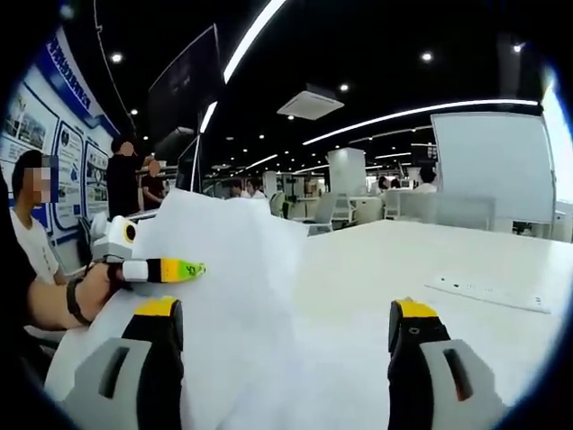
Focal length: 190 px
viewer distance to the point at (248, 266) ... 18.9 centimeters
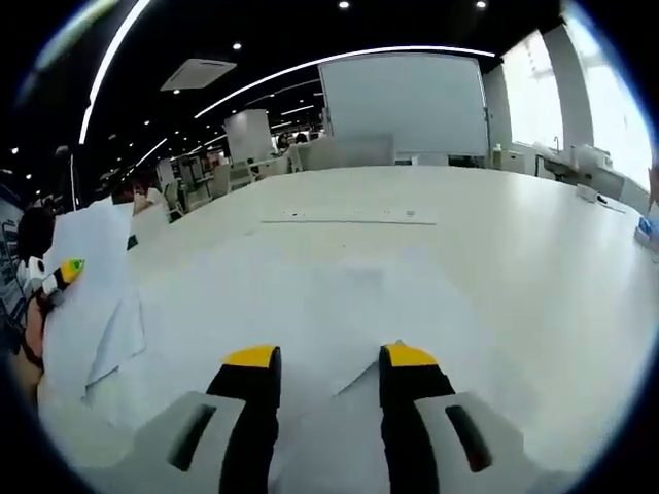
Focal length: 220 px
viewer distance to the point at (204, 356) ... 13.4 centimeters
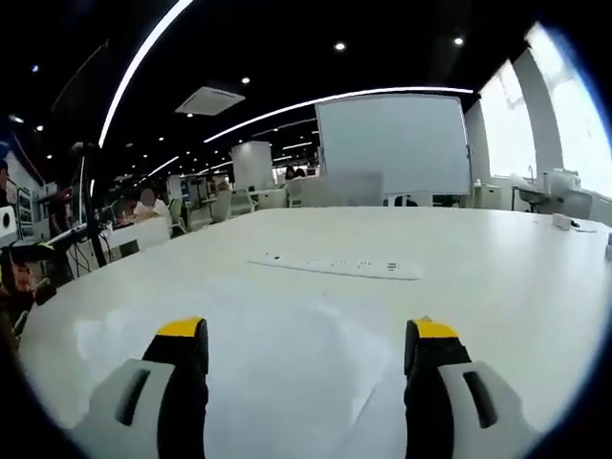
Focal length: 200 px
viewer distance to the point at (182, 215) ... 236.0 centimeters
